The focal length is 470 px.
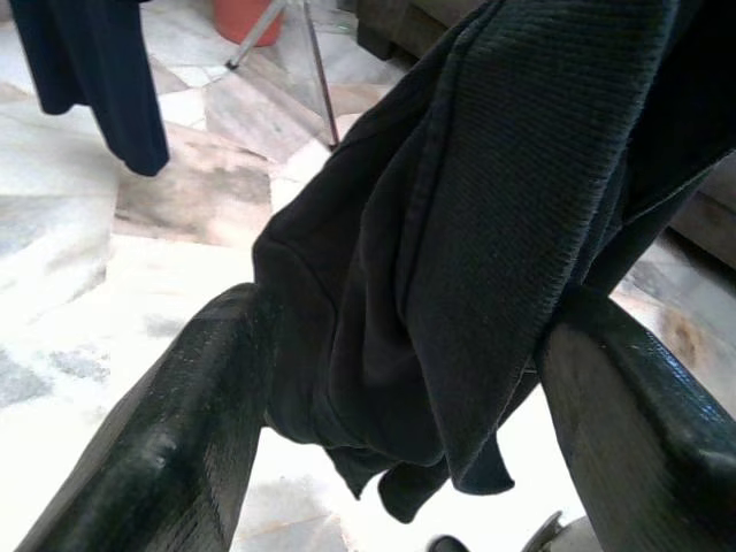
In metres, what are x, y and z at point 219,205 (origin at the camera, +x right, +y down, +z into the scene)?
(-0.329, -0.143, 0.986)

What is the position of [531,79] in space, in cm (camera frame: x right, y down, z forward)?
(2.6, -3.2, 7.7)

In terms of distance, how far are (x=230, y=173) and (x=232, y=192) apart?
60 millimetres

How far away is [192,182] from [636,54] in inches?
41.11

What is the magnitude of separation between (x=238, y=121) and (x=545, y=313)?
47.09 inches

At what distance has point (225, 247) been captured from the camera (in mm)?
930

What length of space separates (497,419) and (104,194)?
102.5cm

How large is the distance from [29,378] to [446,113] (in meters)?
0.829

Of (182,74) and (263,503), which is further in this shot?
(182,74)

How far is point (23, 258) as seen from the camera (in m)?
0.808

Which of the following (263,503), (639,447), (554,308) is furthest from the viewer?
(263,503)

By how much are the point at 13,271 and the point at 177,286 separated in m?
0.266

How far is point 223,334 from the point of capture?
71 mm

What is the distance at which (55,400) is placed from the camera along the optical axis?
2.261 ft

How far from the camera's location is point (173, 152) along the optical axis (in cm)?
103.7

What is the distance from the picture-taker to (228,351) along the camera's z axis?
69 mm

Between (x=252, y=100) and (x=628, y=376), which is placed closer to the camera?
(x=628, y=376)

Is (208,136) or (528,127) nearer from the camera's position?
(528,127)

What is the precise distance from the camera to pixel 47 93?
2.640 feet

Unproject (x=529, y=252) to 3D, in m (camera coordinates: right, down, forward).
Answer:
(0.028, -0.004, 0.082)

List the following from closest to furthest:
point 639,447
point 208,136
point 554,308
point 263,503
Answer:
point 639,447 < point 554,308 < point 263,503 < point 208,136

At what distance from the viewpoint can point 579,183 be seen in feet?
0.236

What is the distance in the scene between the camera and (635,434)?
0.061m
